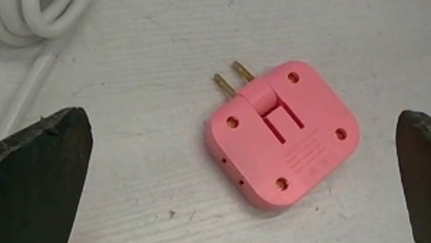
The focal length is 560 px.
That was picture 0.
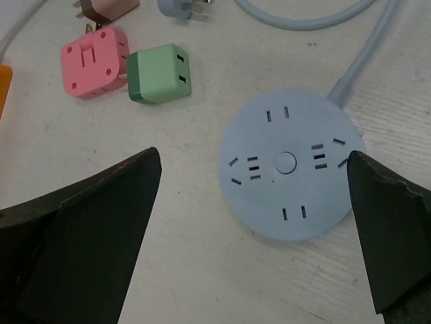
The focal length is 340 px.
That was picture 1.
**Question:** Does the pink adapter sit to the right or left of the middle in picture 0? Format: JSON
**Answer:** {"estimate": "right"}

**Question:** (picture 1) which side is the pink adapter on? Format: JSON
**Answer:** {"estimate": "left"}

